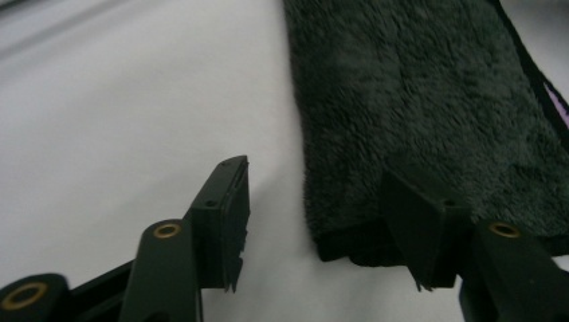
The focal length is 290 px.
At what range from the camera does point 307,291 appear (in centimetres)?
11.9

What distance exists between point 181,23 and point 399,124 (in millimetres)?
137

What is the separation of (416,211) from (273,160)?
0.076 m

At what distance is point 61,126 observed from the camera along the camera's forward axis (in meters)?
0.132

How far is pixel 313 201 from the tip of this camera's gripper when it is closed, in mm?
19

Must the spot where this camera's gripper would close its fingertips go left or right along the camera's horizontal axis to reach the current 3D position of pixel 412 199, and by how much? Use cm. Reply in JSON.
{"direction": "right", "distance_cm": 2.6}

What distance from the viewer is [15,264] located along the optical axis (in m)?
0.107

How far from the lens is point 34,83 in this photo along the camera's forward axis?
0.139 m

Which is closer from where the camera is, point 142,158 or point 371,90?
point 142,158

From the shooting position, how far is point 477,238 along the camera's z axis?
0.217ft

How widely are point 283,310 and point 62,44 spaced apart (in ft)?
0.558

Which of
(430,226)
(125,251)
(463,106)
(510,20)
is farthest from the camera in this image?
(510,20)

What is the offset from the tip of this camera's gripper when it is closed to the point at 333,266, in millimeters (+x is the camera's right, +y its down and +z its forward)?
(11, 38, 11)

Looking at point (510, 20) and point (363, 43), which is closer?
point (363, 43)

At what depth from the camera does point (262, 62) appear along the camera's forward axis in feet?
0.546

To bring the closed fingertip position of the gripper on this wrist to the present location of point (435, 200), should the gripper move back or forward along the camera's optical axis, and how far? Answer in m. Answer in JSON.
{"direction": "back", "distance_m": 0.040}

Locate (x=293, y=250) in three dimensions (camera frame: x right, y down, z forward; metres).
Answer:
(0.004, 0.038, 0.125)

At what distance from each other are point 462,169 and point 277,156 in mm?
99

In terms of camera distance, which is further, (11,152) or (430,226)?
(11,152)

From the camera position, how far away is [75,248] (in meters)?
0.112

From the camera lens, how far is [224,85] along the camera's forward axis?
156mm

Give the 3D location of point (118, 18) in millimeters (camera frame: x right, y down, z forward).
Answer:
(-94, -81, 164)

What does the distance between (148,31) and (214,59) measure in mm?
41

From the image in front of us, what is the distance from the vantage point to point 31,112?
13.2 centimetres

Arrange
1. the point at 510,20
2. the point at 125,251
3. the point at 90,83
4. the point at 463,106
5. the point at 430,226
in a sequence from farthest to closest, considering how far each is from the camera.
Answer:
the point at 510,20 > the point at 463,106 > the point at 90,83 > the point at 125,251 > the point at 430,226

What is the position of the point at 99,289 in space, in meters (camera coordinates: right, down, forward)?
(-0.040, 0.028, 0.062)

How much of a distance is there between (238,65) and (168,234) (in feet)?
0.392
